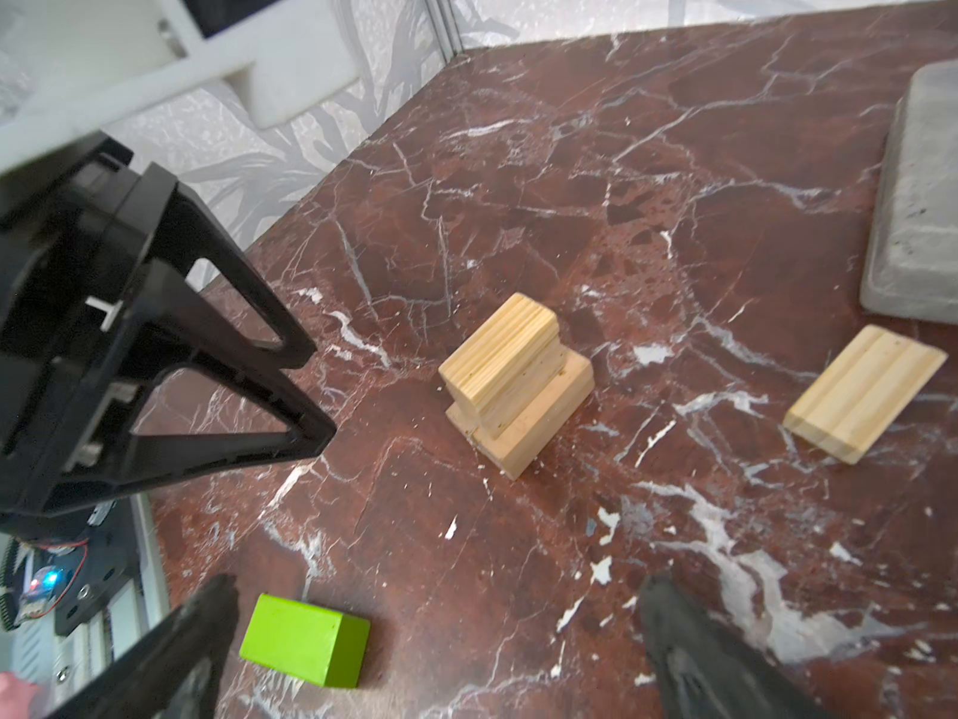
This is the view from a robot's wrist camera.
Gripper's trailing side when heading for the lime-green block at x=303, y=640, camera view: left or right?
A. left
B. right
B. right

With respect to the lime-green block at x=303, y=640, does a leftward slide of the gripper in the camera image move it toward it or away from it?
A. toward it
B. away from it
A. toward it

